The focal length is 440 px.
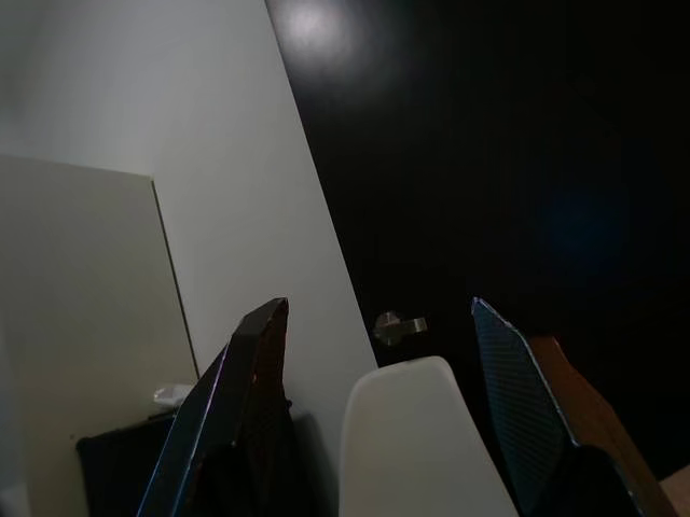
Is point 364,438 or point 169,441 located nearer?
point 169,441

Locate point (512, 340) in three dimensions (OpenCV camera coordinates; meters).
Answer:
(0.033, 0.017, 0.085)

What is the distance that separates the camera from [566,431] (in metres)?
0.066

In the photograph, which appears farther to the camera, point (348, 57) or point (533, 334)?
point (348, 57)

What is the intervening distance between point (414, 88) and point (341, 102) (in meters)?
0.174

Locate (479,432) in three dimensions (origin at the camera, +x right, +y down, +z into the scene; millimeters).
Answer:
(249, 331, 802)

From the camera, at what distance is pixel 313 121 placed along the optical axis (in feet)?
3.306

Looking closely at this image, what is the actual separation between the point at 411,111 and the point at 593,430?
870 millimetres

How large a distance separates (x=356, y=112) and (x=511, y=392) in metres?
0.919

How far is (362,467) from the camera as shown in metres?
0.890

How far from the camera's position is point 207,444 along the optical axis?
0.067 metres

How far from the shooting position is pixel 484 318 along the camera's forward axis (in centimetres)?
10.2

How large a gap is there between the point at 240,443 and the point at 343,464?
980 millimetres

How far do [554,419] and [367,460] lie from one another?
908mm

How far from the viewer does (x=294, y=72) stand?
1.041m

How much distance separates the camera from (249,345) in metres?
0.085

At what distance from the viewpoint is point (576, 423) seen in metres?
0.067

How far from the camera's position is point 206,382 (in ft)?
0.253

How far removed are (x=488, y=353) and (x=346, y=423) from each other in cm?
90.7

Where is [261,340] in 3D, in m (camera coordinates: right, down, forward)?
(-0.017, 0.017, 0.087)
